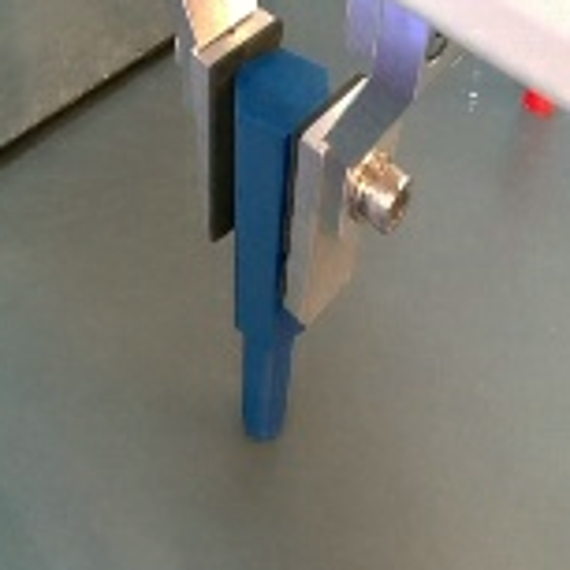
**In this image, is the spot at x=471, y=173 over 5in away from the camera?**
Yes

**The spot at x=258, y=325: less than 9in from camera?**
Yes

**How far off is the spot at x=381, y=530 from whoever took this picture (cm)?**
Roughly 18.1cm

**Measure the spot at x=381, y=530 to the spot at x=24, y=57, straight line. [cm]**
Roughly 22.9cm

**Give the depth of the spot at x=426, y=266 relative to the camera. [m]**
Roughly 0.245m

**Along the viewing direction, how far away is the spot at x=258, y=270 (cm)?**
Roughly 15.6cm

